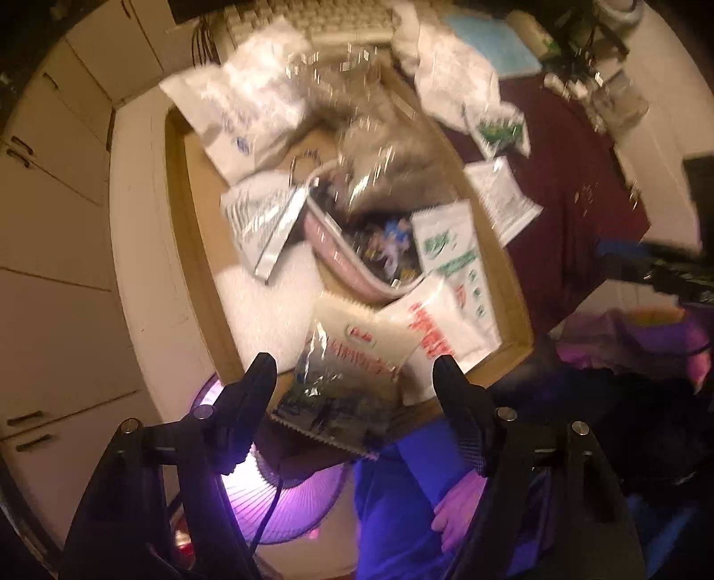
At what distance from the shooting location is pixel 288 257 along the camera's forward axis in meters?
0.172

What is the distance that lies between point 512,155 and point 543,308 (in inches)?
6.80

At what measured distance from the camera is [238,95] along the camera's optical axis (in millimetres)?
157

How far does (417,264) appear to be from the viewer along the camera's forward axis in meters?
0.176

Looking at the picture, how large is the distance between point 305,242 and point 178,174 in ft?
0.425

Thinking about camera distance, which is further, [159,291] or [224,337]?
[159,291]

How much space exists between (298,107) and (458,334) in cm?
20.8

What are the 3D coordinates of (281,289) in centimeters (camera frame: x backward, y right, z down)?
(-17.0, -4.5, -0.2)

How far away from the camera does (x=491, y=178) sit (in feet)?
0.751

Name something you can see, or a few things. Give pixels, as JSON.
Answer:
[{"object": "snack packet", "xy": [346, 379]}]

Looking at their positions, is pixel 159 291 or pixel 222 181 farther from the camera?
pixel 159 291

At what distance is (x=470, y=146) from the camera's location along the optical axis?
9.02 inches

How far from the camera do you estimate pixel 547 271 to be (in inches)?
9.14

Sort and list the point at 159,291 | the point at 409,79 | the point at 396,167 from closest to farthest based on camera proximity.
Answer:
the point at 396,167 < the point at 409,79 < the point at 159,291

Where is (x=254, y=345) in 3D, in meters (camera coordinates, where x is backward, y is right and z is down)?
(-0.167, -0.064, 0.034)

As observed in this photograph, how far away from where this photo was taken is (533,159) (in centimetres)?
25.3

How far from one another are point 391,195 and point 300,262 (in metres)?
0.071

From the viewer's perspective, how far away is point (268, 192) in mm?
161
